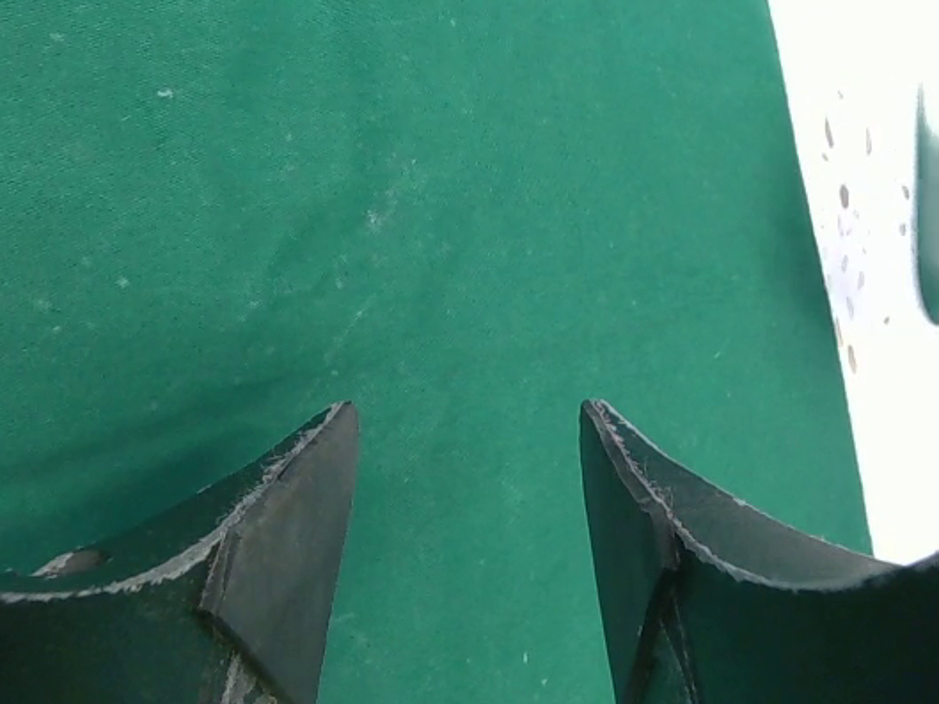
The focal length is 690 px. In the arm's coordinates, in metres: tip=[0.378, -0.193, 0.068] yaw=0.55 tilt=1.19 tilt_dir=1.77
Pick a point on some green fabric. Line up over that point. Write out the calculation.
Green fabric: pixel (419, 142)
Where the gripper would land: (344, 421)
Gap right in the image ≈ 0.021 m
Gap up in the image ≈ 0.088 m
Image right, in the arm's axes = (cos(yaw), sin(yaw)) = (cos(0.55), sin(0.55)) = (0.853, 0.523)
Image up, in the arm's axes = (-sin(yaw), cos(yaw)) = (-0.523, 0.853)
Move = gap right × image right + gap up × image up = 0.021 × (0.853, 0.523) + 0.088 × (-0.523, 0.853) = (-0.028, 0.086) m
Target = tip + move = (0.378, -0.193) + (-0.028, 0.086) = (0.350, -0.107) m
Distance to move = √((-0.028)² + 0.086²) = 0.090 m
Lined up before moving (within 0.02 m)? 0.090 ≥ 0.02, so no
